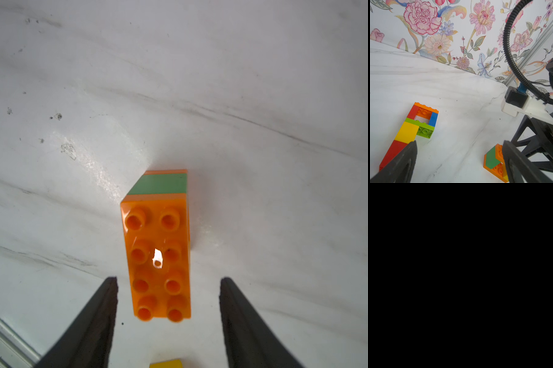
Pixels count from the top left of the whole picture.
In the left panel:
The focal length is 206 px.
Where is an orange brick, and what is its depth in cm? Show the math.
Position in the image: (157, 242)
Edge pixels: (127, 261), (189, 254)
Apparent span = √((189 - 127)² + (261 - 254)²) = 62 px
Actual span ≈ 3.0 cm
Depth = focal length · actual span / apparent span = 206 · 3.0 / 62 = 10.0 cm
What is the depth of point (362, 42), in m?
0.121
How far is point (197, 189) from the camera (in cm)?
15.2
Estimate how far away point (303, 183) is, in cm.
14.3
